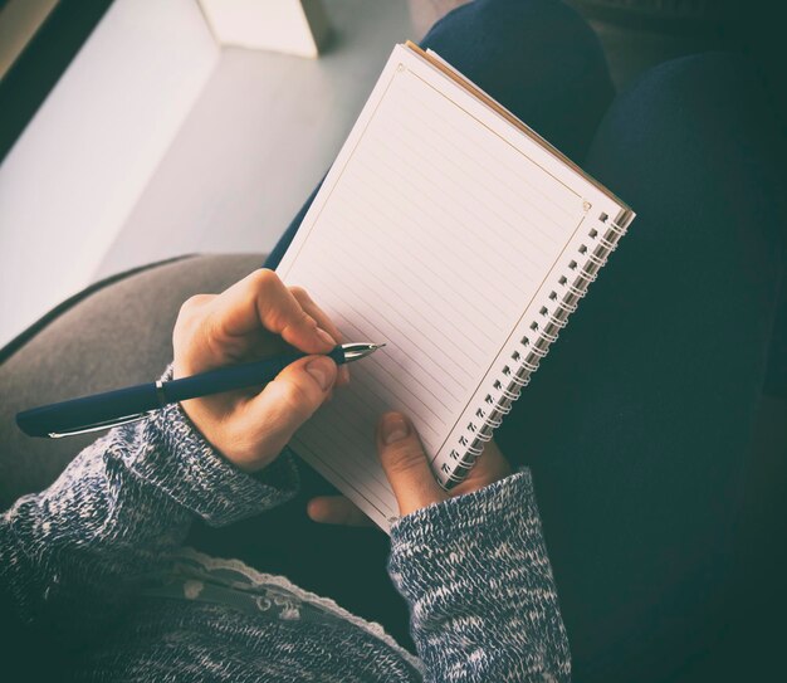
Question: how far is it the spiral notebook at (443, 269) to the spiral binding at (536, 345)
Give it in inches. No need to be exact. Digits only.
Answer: 2

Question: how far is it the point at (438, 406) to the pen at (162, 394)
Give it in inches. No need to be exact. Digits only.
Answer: 4

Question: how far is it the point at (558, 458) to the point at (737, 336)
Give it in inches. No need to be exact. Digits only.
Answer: 4

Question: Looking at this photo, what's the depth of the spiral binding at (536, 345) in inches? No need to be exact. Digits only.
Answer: 13

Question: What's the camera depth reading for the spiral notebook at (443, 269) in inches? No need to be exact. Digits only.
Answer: 13

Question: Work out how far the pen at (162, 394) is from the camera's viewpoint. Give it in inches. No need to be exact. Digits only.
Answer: 12

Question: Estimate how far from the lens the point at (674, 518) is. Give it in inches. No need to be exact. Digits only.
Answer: 14

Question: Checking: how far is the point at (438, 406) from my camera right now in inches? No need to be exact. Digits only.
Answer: 13

